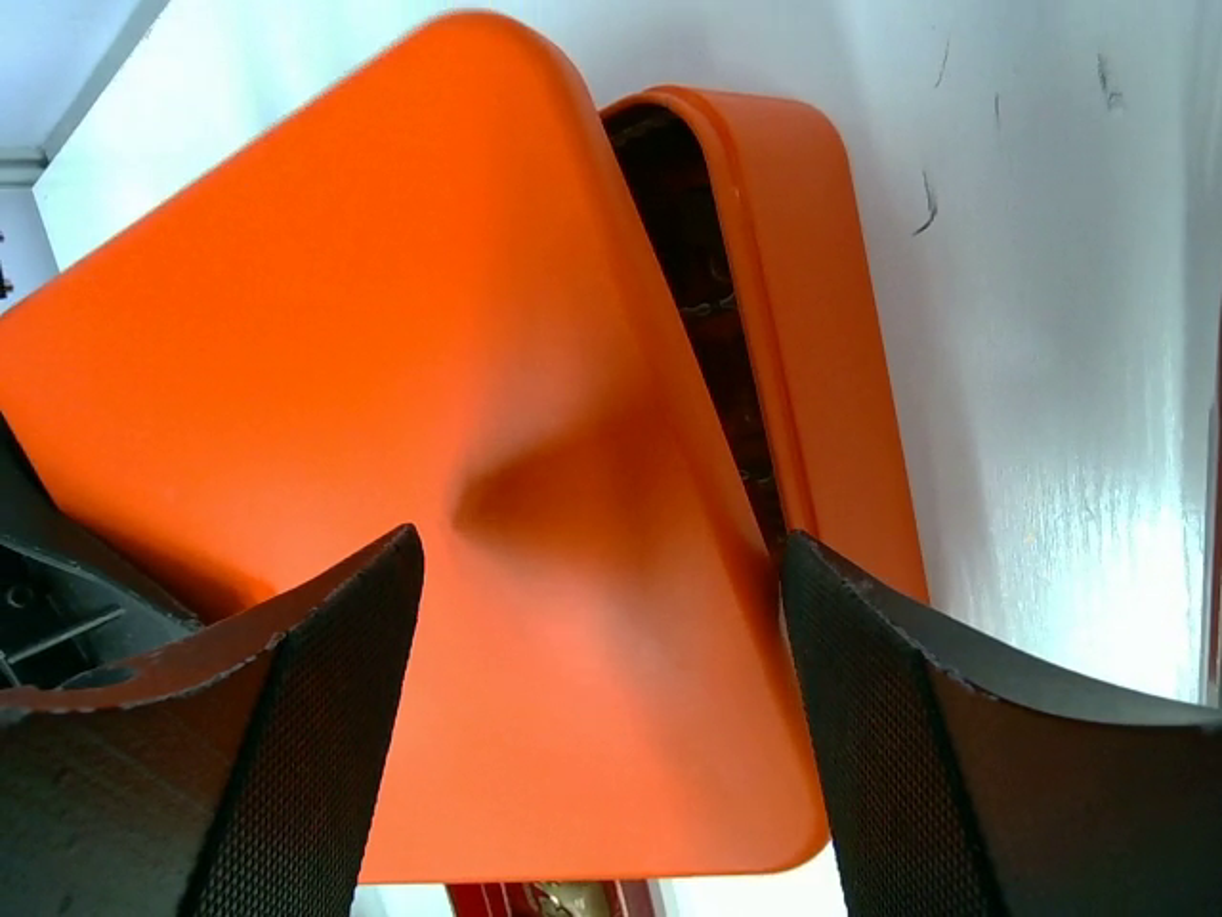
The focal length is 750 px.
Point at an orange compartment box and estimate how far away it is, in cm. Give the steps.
Pixel: (405, 316)
Opposite edges: (304, 111), (813, 853)
Size in pixels = √((813 - 304)² + (853 - 111)²) = 900 px
Real size ≈ 17.2 cm
Depth = focal length · real size / size in pixels = 750 · 17.2 / 900 = 14.3 cm
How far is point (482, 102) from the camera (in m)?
0.121
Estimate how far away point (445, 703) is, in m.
0.173
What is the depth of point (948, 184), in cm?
17.5
